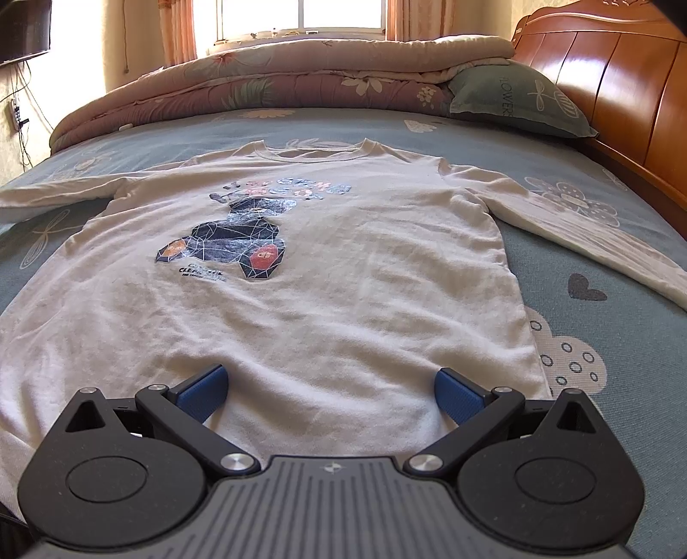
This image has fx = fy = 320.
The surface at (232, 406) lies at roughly 13.4 cm from the camera.
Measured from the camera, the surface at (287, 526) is 4.1 cm away.
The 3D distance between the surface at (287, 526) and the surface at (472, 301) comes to 17.7 cm.
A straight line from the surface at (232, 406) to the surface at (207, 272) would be 10.6 cm long.
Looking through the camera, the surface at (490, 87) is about 61.8 cm away.
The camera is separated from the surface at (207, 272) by 20.7 cm.
